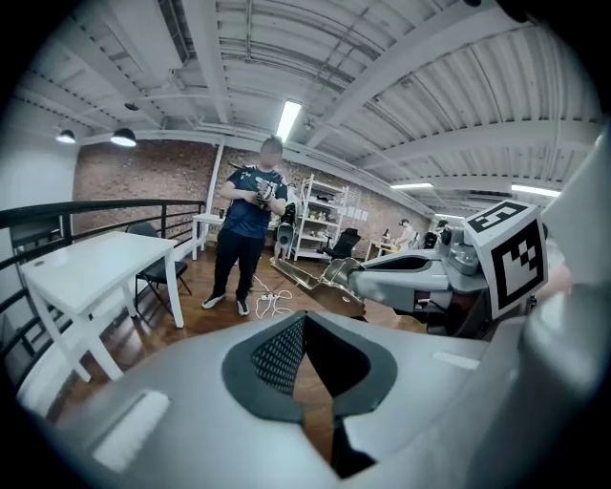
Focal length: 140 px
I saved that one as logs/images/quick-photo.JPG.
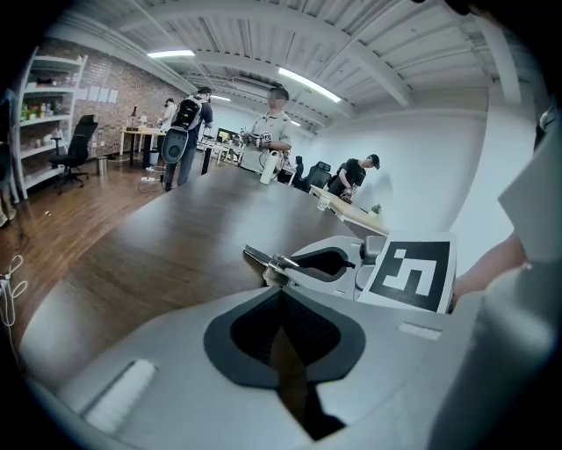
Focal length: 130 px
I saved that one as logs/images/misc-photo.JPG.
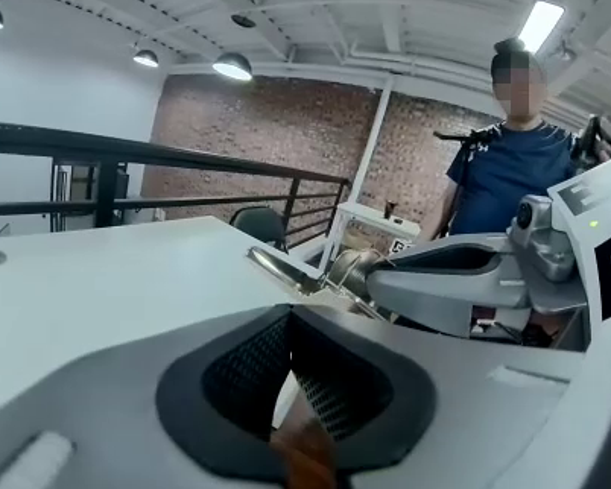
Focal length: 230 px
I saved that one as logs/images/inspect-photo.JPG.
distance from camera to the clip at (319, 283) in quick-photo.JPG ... 0.16 m
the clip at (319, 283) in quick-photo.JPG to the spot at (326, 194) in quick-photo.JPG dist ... 4.01 m
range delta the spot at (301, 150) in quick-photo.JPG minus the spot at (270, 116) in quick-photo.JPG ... 0.82 m
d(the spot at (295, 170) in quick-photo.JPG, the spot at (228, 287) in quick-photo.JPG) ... 3.21 m
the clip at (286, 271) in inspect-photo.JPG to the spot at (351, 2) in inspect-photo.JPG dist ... 2.51 m
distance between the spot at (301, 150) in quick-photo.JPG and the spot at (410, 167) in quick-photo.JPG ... 3.02 m
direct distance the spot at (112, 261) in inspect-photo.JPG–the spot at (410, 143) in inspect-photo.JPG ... 3.39 m
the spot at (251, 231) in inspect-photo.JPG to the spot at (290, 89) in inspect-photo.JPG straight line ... 3.46 m
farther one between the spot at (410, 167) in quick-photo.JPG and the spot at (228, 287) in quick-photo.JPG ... the spot at (410, 167) in quick-photo.JPG
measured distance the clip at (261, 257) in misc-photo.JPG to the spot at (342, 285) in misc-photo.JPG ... 0.15 m
